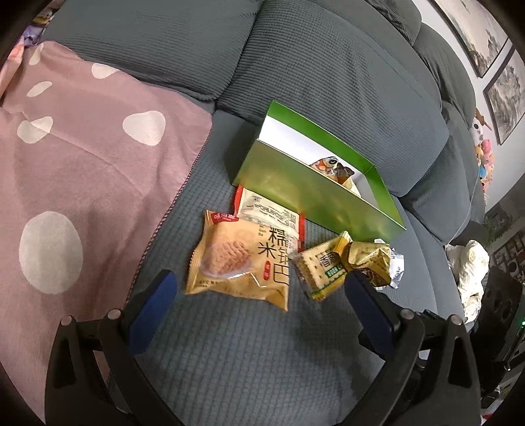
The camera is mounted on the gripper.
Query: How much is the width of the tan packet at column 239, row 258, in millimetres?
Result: Somewhere near 81 millimetres.
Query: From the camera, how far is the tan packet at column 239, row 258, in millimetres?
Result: 158 millimetres.
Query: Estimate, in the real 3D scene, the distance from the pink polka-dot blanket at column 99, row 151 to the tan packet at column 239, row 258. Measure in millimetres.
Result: approx 196 millimetres
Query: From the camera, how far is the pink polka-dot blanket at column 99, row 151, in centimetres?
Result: Approximately 16.1 centimetres.
